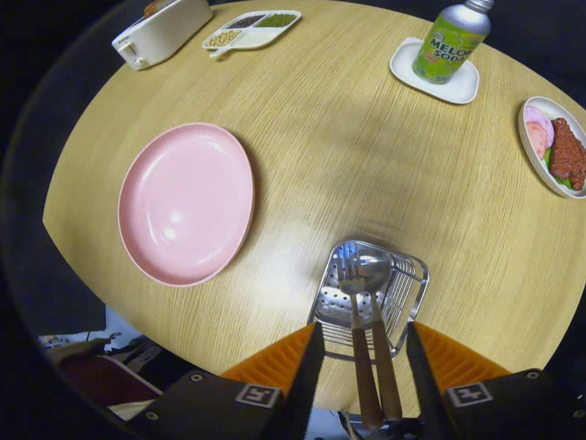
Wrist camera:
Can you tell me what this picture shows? A robot gripper is over a wooden table holding a pink plate, a fork and spoon on a metal rack, a melon soda bottle on a white dish, and a few containers of food.
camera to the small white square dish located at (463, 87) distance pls roughly 25.6 cm
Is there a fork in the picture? Yes, there is a fork with a brown handle.
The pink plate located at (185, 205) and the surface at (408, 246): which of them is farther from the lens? the pink plate located at (185, 205)
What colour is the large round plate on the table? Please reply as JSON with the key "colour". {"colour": "pink"}
